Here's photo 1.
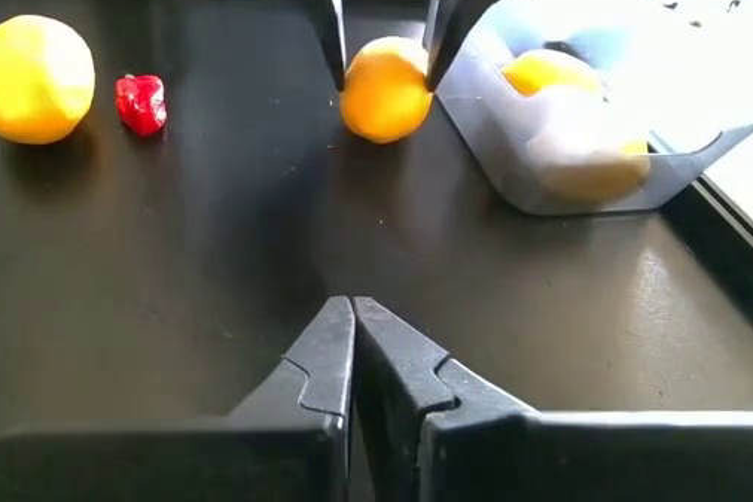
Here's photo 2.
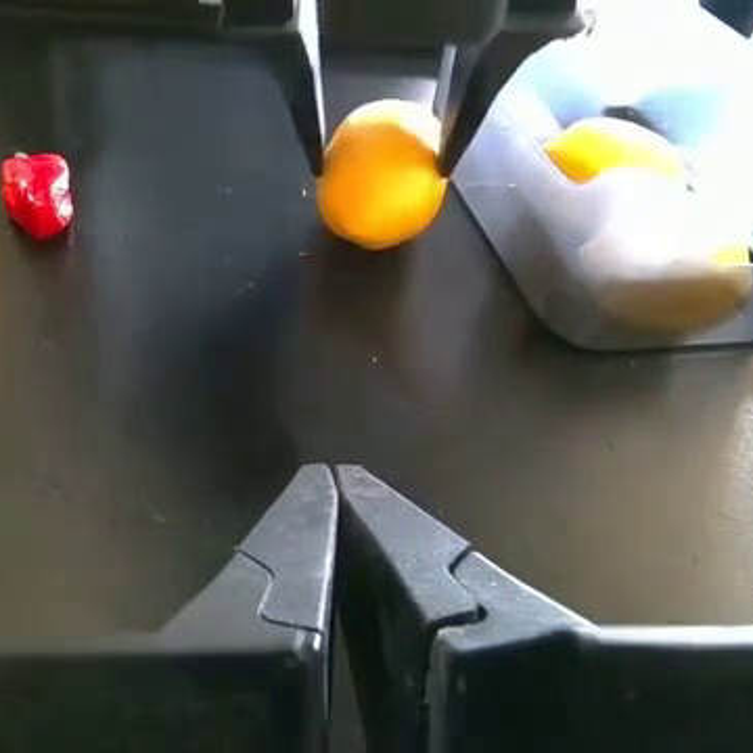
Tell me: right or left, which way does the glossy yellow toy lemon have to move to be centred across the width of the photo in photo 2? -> left
